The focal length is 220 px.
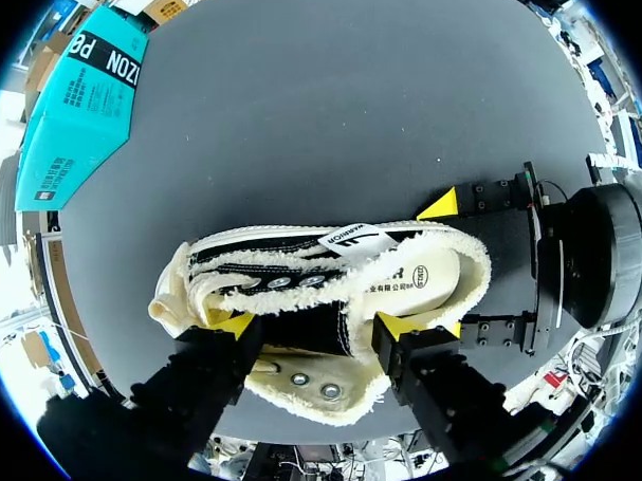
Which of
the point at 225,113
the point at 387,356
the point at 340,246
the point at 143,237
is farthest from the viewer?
the point at 143,237

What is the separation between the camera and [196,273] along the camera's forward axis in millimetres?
131

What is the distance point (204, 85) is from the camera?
17.3 cm

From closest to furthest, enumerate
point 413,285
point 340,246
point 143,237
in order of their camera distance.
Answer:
point 340,246, point 413,285, point 143,237

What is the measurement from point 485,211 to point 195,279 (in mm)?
196

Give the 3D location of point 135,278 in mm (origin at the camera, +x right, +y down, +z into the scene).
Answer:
(-228, 49, 203)

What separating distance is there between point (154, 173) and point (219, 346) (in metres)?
0.216

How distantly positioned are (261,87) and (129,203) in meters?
0.205

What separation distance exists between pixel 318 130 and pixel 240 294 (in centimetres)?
14.0

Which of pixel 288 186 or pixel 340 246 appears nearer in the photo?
pixel 340 246

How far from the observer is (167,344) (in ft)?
0.680

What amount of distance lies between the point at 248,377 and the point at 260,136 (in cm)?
17.9

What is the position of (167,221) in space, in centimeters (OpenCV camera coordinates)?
(-15.7, -1.9, 19.0)

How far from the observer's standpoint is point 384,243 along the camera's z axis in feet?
0.390

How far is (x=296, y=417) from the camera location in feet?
0.650

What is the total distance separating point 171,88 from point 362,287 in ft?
0.968

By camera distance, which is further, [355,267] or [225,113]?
[225,113]

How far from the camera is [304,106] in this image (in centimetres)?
16.7

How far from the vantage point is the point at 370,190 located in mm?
169

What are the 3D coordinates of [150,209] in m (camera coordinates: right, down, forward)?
(-0.186, -0.032, 0.192)

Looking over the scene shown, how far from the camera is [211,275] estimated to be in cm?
12.0

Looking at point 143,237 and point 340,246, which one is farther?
point 143,237

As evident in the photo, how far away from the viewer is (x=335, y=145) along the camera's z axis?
168 millimetres
